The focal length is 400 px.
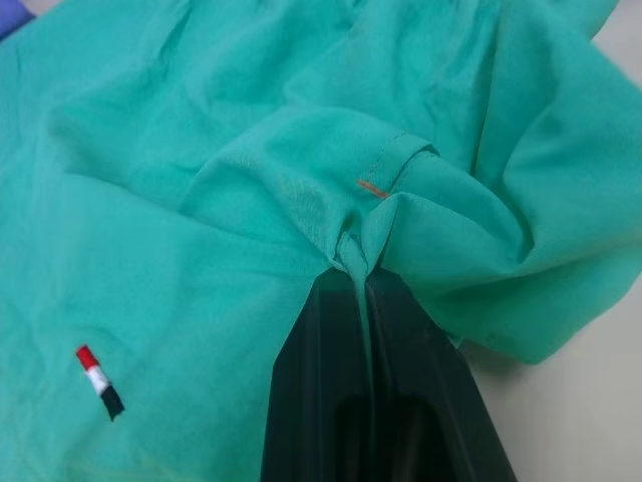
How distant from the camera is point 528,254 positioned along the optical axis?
8.3 cm

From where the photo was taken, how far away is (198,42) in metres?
0.191

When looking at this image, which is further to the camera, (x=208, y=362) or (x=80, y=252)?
(x=80, y=252)

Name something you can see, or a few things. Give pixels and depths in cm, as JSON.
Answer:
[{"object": "fabric", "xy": [352, 252], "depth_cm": 9.0}]

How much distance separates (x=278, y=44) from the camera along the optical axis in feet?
0.500

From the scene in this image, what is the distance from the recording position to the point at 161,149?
0.499 ft

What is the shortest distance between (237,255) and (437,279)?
0.177 ft

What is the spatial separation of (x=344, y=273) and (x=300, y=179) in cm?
3.0

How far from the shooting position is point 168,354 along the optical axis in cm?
10.3

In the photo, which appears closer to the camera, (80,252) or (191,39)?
(80,252)

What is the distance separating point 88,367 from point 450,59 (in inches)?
5.72

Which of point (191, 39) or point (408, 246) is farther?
point (191, 39)

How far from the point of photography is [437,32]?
13.1cm

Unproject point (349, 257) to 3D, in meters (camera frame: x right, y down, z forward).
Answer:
(0.006, 0.003, 0.089)

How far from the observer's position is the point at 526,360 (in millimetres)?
91

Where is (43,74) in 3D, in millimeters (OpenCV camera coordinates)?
(-171, -104, 239)

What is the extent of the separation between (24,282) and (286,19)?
142 millimetres

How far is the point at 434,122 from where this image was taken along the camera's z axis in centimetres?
12.0
